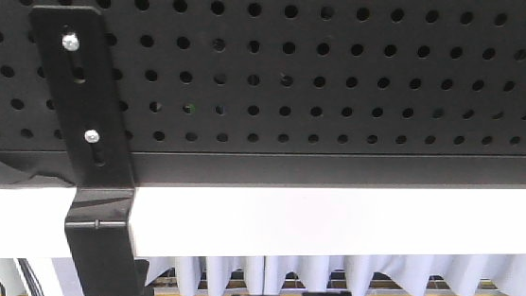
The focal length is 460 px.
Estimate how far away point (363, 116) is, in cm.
25.1
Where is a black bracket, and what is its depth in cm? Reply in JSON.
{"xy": [68, 32], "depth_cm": 21.2}
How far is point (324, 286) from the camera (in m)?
1.23
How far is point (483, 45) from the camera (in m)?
0.23
